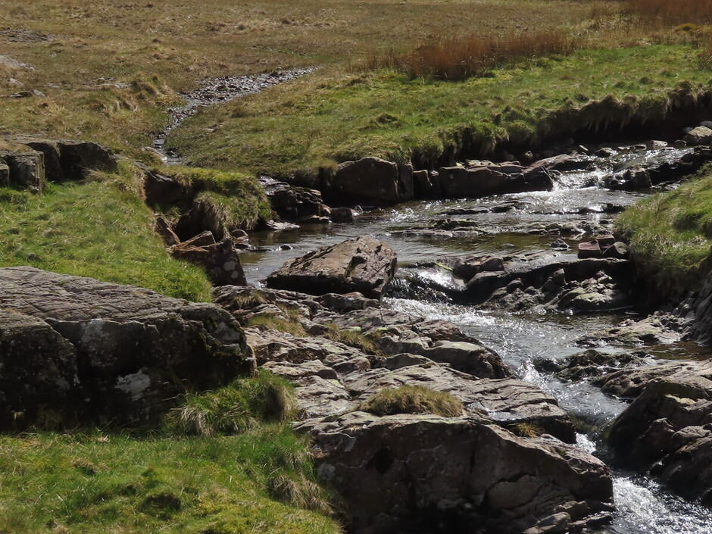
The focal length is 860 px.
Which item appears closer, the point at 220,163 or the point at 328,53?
the point at 220,163

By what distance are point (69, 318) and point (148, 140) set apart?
26290 millimetres

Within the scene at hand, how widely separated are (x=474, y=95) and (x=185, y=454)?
29.7 metres

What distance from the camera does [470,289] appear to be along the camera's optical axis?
21846 mm

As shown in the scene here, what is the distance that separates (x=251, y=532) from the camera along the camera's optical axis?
10062 millimetres

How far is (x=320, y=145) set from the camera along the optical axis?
33554mm

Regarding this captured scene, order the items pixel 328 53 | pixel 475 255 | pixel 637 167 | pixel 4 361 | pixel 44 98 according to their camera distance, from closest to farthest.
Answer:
pixel 4 361 → pixel 475 255 → pixel 637 167 → pixel 44 98 → pixel 328 53

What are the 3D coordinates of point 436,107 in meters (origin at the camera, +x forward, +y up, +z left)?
(36.98, 6.91, -3.50)

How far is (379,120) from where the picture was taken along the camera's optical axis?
3575 cm

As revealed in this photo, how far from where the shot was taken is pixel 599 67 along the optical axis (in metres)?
42.8

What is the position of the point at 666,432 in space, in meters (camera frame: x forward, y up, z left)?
(13.39, -2.56, -4.82)

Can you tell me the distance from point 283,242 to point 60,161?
6832mm

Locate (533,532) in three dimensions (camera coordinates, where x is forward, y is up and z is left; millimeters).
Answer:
(11784, -3553, -2397)

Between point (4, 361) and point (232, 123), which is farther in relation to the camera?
point (232, 123)

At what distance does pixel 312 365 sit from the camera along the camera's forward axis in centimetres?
1546

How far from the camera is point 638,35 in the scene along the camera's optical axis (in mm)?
50323

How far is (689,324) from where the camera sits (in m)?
18.3

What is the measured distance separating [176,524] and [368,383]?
5.19m

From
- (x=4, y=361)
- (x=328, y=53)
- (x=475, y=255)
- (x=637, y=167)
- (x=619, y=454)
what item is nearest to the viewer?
(x=4, y=361)

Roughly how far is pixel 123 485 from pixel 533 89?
106 ft

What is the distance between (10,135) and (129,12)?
46.6 metres

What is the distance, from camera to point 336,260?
22.2 metres
